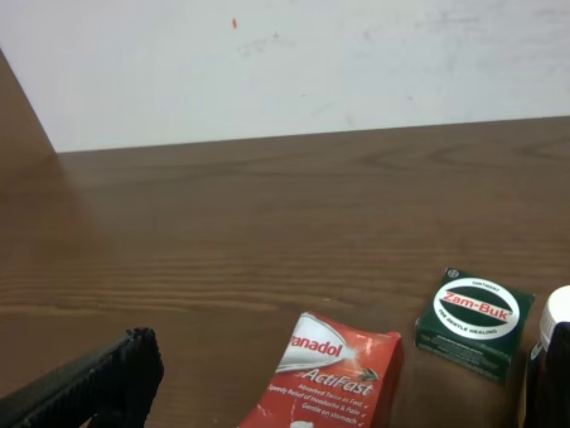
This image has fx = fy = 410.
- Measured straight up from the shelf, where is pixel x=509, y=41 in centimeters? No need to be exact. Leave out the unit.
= 11
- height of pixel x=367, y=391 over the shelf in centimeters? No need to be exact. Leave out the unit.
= 3
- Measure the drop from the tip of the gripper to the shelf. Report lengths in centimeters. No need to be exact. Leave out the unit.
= 16
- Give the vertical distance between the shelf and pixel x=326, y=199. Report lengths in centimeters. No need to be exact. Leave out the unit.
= 0
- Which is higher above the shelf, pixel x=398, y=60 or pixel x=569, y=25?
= pixel x=569, y=25
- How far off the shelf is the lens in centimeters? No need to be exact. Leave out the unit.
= 24
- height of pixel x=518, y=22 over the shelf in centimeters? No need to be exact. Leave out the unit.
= 13
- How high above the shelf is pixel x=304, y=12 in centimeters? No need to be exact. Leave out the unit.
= 17
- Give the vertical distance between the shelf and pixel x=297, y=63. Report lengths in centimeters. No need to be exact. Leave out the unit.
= 11
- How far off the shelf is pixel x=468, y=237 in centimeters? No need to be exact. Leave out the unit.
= 0
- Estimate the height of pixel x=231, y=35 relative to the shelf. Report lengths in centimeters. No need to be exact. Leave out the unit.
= 15
